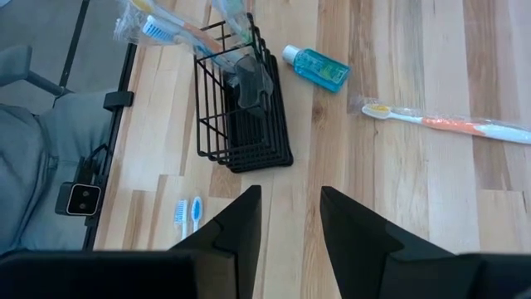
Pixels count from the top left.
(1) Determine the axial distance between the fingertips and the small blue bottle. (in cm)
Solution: 25.9
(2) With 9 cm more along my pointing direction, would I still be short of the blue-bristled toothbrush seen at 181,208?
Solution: yes
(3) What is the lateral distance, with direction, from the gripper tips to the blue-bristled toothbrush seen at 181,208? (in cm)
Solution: left: 12.5
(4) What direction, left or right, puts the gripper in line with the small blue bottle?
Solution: right
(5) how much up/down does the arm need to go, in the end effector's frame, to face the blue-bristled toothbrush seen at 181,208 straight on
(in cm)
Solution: down: 14.3
